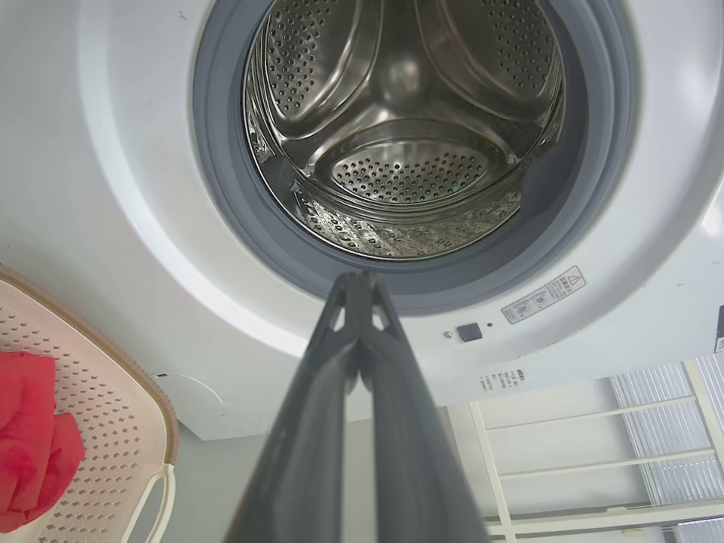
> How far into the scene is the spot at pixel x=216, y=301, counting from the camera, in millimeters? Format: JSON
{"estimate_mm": 414}
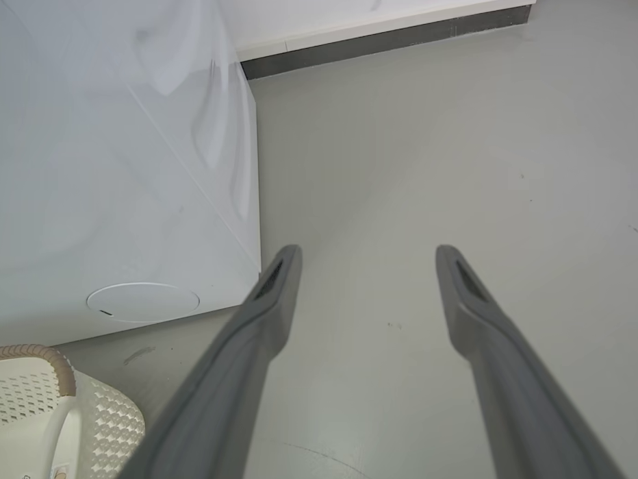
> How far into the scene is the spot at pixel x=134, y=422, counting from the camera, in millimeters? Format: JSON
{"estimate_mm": 386}
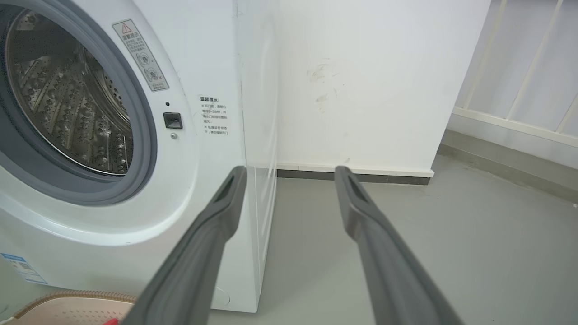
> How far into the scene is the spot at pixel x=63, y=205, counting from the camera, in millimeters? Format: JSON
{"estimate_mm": 402}
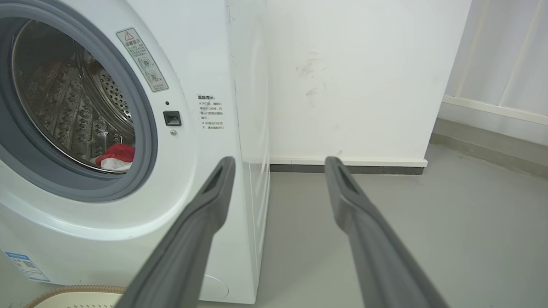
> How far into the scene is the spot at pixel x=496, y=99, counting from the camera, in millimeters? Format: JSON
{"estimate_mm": 1228}
